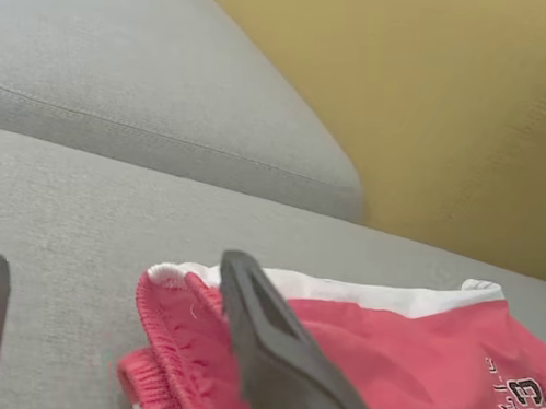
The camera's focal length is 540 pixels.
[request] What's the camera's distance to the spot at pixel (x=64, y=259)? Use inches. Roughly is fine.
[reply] Approx. 11 in
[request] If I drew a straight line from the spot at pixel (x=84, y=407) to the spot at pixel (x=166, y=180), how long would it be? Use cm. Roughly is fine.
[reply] Approx. 24 cm
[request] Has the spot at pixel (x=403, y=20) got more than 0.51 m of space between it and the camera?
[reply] Yes
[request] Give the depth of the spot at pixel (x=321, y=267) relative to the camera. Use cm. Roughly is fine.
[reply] Approx. 40 cm
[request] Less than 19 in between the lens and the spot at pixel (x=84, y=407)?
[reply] Yes
